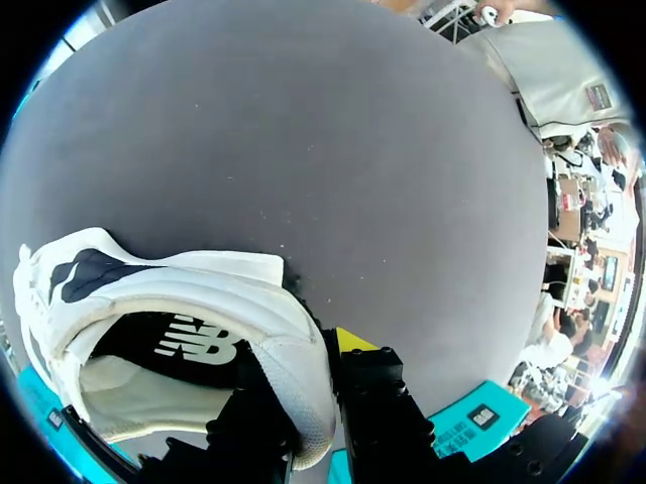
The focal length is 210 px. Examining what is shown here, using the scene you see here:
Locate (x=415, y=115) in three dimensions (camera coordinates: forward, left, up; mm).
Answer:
(171, -95, 133)

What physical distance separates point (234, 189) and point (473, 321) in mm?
322

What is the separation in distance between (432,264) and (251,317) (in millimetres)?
182

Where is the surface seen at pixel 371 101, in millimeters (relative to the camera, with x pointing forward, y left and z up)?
(158, -46, 133)

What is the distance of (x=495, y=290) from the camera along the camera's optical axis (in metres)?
0.24

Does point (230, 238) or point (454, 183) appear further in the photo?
point (454, 183)

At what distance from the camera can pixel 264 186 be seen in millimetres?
145

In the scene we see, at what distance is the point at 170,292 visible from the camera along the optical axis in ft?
0.22

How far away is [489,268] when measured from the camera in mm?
224

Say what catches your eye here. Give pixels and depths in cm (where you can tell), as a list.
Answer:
- shoe [182,286]: 6.9 cm
- black insole [187,342]

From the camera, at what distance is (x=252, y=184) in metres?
0.14

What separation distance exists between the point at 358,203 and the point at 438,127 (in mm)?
137

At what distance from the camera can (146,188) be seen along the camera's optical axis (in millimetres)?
119

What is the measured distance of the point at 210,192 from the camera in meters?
0.14

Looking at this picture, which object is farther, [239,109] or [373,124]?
[373,124]

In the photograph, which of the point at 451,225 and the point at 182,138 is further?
the point at 451,225

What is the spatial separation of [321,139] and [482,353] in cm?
40.0

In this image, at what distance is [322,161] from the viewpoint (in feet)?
0.50
